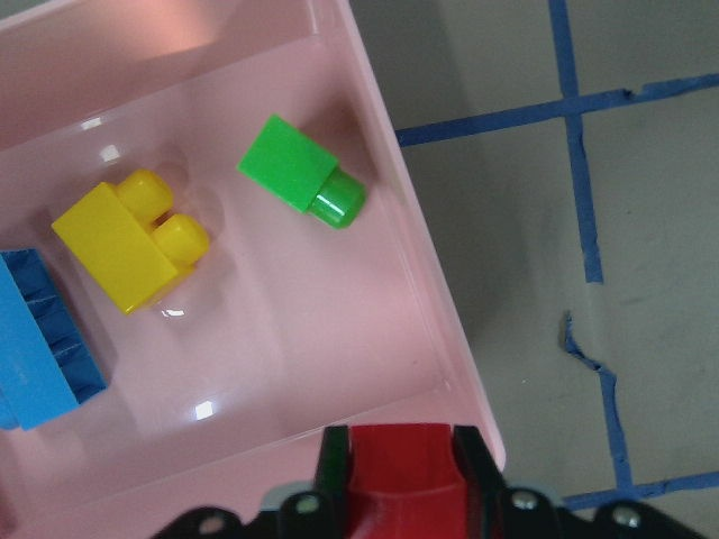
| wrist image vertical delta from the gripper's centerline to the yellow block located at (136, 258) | Up 50 millimetres |
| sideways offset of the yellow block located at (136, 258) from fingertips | Left 131 millimetres |
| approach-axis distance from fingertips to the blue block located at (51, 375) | 121 millimetres |
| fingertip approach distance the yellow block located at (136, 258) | 121 millimetres |
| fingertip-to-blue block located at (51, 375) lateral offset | Left 181 millimetres |
